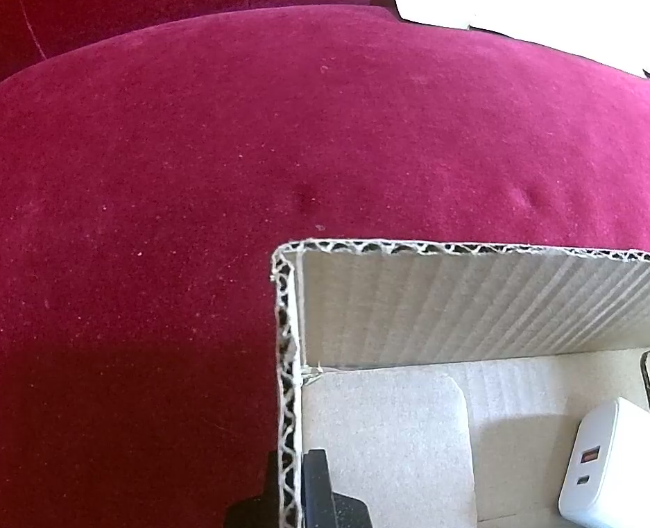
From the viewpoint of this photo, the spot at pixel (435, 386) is 0.137 m away.
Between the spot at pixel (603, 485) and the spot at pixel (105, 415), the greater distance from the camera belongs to the spot at pixel (105, 415).
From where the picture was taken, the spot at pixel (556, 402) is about 0.136 m away.
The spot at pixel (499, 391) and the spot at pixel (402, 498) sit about 0.051 m from each other.
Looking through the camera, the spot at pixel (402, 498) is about 0.118 m away.
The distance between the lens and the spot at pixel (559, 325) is 0.121 m.
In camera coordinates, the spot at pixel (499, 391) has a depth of 0.137 m.
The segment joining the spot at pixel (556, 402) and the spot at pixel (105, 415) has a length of 0.162 m.
